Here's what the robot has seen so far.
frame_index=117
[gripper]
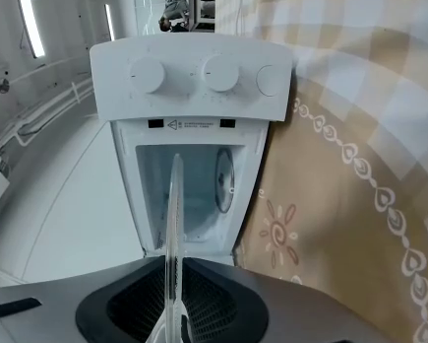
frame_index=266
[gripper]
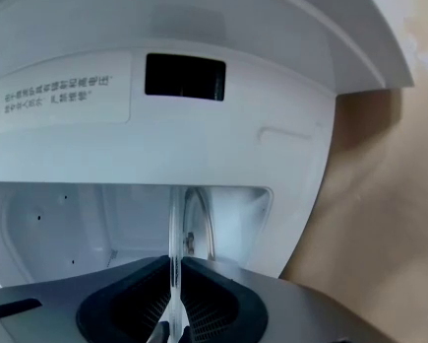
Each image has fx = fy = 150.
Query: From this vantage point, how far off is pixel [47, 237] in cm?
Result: 10.2 cm
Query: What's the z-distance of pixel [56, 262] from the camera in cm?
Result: 10.8 cm
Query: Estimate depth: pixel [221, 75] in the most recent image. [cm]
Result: 4.0 cm
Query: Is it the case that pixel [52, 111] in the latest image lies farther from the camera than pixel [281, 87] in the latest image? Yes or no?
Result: No
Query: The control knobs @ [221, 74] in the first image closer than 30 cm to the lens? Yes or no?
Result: Yes
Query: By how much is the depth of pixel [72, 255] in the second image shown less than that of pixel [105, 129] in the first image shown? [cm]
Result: 168.2 cm
